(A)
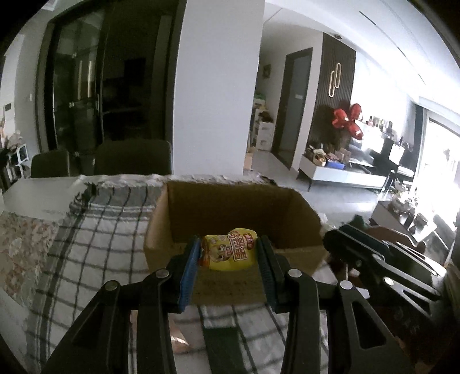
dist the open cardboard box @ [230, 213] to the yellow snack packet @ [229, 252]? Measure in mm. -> 203
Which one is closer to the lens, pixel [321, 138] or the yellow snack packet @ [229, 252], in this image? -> yellow snack packet @ [229, 252]
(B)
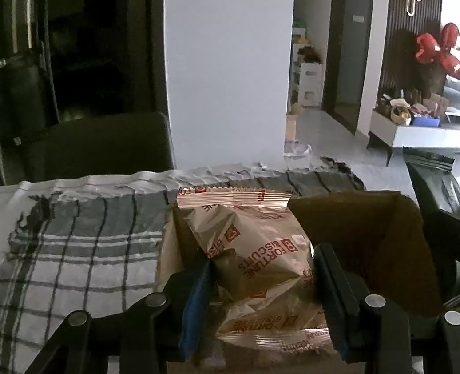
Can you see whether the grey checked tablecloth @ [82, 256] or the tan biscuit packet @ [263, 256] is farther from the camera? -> grey checked tablecloth
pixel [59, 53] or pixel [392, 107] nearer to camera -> pixel [59, 53]
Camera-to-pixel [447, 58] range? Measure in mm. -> 1603
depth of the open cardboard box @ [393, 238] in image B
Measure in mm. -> 253
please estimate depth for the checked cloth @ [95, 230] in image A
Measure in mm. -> 343
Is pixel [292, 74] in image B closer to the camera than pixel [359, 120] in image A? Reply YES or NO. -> NO
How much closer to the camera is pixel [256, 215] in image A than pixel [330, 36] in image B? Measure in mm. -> 2479
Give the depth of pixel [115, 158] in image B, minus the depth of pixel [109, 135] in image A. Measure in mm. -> -667
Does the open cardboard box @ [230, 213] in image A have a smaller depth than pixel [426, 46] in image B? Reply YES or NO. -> YES
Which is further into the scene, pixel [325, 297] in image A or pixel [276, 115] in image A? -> pixel [276, 115] in image A
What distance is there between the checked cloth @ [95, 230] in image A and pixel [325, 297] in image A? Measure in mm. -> 470
